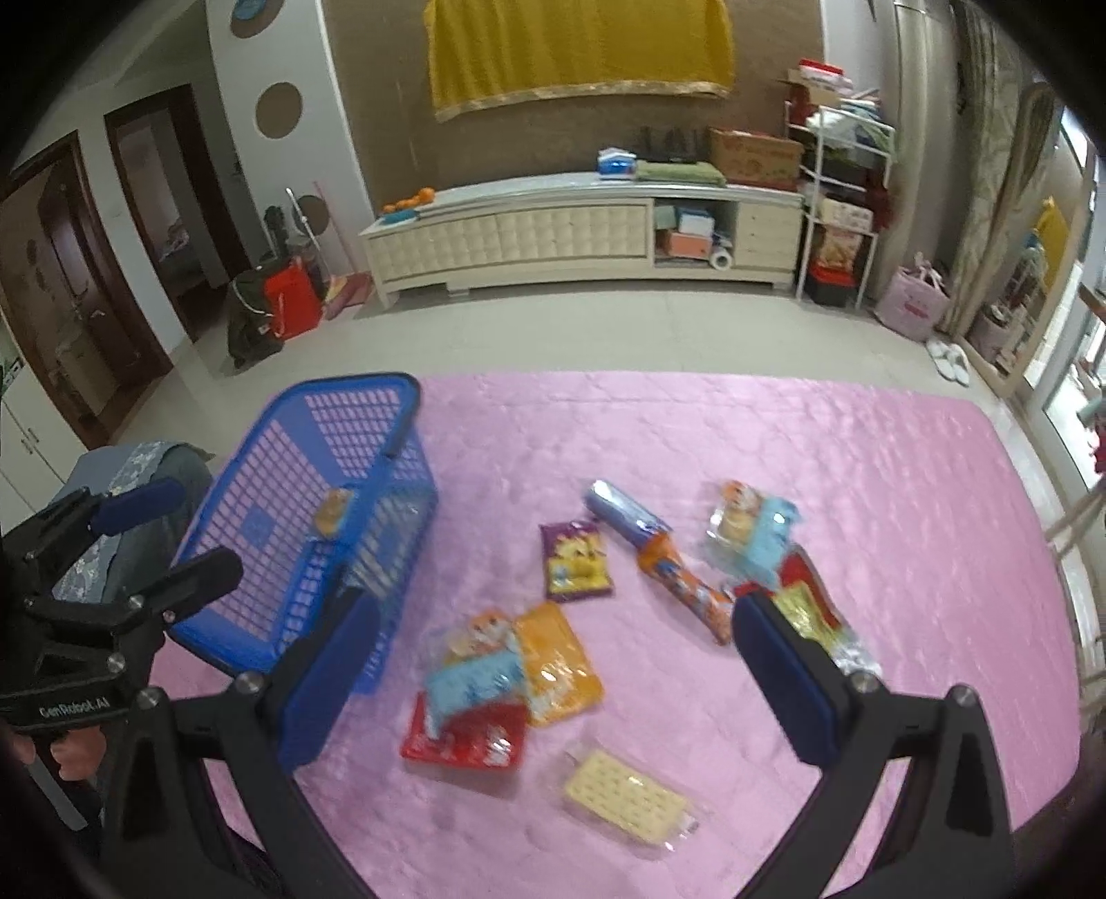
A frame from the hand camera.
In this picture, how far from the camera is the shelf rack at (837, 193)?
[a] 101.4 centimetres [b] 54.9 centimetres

[a]

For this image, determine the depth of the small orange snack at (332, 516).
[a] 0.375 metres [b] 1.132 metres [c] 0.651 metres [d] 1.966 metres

[a]

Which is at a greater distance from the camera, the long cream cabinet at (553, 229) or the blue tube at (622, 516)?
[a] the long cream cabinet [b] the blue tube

[a]

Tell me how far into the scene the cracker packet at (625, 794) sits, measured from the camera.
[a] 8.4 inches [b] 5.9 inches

[a]

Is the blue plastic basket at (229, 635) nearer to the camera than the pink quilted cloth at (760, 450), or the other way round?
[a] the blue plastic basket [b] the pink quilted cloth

[a]

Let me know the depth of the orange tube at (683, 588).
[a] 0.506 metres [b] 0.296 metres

[b]

